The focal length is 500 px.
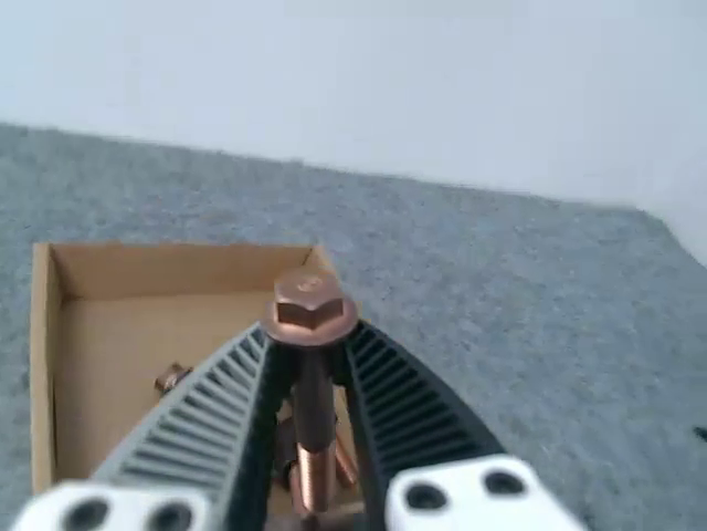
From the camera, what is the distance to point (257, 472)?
85 millimetres

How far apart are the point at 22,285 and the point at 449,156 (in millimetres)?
380

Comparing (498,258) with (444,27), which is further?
(498,258)

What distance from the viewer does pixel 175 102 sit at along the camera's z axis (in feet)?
1.23

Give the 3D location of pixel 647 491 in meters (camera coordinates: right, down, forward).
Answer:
(0.180, 0.137, 0.303)

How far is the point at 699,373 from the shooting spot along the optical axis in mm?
420

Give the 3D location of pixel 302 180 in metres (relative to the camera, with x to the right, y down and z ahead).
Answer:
(-0.043, -0.073, 0.428)

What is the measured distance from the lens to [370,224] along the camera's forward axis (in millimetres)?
416

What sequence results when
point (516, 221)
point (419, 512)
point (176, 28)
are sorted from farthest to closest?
1. point (516, 221)
2. point (176, 28)
3. point (419, 512)

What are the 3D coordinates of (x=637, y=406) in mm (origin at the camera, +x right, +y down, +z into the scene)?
(205, 101, 359)

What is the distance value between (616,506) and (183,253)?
0.28 meters

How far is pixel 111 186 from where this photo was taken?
33.5 cm

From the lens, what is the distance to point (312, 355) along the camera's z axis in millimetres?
107

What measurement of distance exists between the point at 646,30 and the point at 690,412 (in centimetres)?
34.4

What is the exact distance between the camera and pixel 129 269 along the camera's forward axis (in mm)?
258

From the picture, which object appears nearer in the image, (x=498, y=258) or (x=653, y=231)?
(x=498, y=258)

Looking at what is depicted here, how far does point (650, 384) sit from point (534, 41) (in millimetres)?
301

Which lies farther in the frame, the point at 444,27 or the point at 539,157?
the point at 539,157

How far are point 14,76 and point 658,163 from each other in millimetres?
668

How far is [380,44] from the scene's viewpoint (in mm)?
397

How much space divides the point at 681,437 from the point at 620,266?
0.700ft

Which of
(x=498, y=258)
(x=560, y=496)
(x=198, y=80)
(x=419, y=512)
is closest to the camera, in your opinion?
(x=419, y=512)

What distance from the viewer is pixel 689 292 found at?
53.0cm
